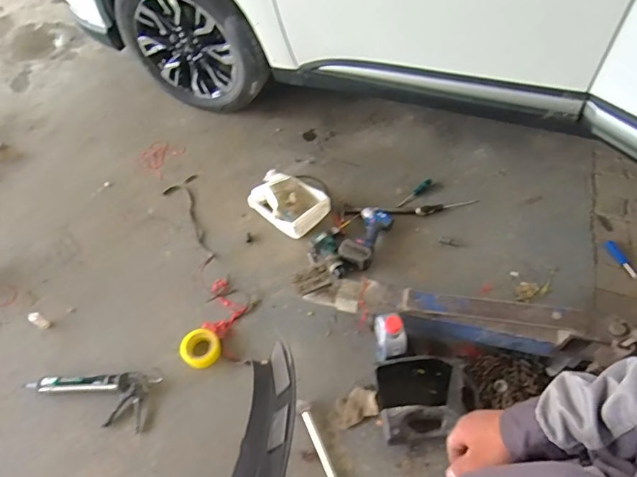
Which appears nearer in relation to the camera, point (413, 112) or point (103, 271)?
point (103, 271)

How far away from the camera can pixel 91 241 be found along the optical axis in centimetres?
174.5

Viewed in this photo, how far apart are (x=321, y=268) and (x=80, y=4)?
1661 millimetres

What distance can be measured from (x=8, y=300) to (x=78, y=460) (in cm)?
67.4

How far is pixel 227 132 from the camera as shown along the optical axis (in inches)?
83.84

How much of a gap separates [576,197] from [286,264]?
3.891 feet

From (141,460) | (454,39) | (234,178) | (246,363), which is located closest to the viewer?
(141,460)

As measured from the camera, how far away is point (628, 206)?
1735 mm

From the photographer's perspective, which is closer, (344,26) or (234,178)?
(344,26)

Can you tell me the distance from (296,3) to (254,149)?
675 mm

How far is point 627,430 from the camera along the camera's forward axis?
413 millimetres

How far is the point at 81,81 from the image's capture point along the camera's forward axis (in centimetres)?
236.3

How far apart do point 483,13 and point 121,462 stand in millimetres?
1787

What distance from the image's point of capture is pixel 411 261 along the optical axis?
1599 mm

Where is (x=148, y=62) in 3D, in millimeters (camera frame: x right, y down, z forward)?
(-785, -812, 2046)

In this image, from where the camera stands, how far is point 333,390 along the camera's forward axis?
1424 mm

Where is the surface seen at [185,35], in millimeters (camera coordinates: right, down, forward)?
(-565, -866, 1888)

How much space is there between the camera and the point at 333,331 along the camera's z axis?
149.0 centimetres

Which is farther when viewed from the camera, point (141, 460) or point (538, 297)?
point (538, 297)

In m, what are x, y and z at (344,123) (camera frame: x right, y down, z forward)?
(0.123, -0.536, 2.069)

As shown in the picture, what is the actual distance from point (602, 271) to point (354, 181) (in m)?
0.986

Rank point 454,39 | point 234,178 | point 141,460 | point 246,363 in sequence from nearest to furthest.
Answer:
1. point 141,460
2. point 246,363
3. point 454,39
4. point 234,178

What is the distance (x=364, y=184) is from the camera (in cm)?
192.7
